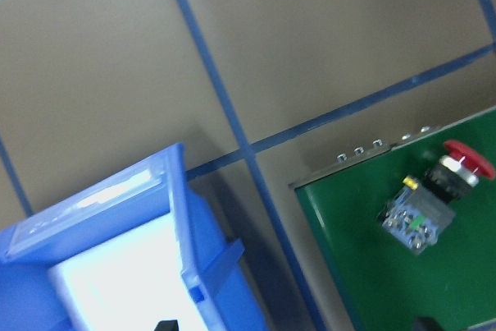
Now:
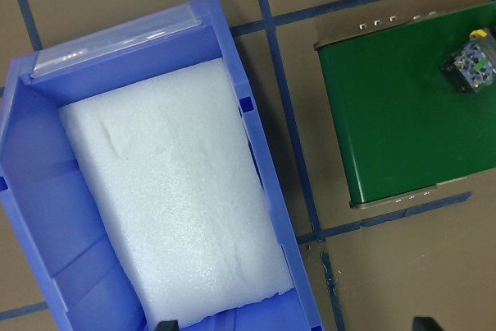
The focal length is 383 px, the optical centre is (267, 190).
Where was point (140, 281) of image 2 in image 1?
out of view
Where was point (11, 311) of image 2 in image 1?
out of view
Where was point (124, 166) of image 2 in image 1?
[115, 321]
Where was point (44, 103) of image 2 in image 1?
[29, 271]
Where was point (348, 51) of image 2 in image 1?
[329, 187]
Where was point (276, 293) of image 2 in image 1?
out of view
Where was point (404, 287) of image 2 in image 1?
out of view
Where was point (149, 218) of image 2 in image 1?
out of view
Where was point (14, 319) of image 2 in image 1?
out of view
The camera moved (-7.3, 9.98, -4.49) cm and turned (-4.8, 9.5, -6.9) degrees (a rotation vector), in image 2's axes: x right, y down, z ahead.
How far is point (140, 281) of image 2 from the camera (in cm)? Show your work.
Same point in image 1: out of view, so can't triangulate
Depth by eye ≈ 41.3 cm
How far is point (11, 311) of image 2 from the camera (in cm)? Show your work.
Same point in image 1: out of view, so can't triangulate
Depth by eye ≈ 44.4 cm
